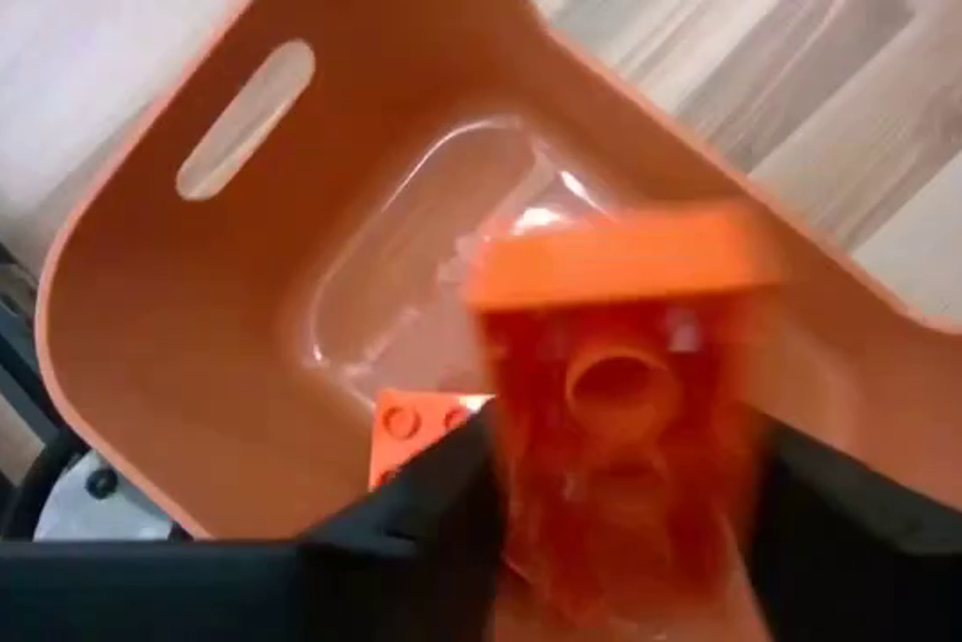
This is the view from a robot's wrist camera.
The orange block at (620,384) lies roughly 40 mm from the fingertips.
